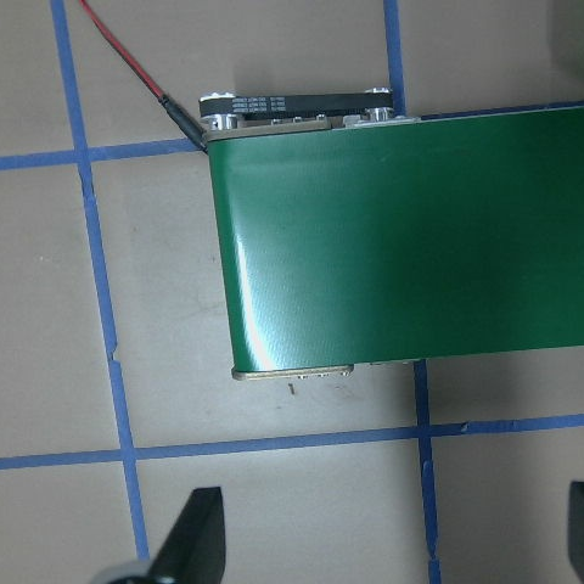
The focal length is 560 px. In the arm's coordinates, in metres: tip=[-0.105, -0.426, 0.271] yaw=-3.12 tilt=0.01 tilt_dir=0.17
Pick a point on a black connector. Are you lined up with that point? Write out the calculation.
Black connector: pixel (189, 124)
Where the gripper would land: (373, 346)
Error right in the image: about -0.130 m
Error up in the image: about 0.154 m
Image right, in the arm's axes = (cos(yaw), sin(yaw)) = (cos(-3.12), sin(-3.12)) = (-1.000, -0.022)
Image up, in the arm's axes = (-sin(yaw), cos(yaw)) = (0.022, -1.000)
Move = error right * image right + error up * image up = -0.130 * (-1.000, -0.022) + 0.154 * (0.022, -1.000) = (0.133, -0.151) m
New position = tip + move = (-0.105, -0.426) + (0.133, -0.151) = (0.028, -0.577) m
Distance to move = sqrt(0.133^2 + (-0.151)^2) = 0.201 m
Lined up (within 0.02 m)? 0.201 >= 0.02, so no
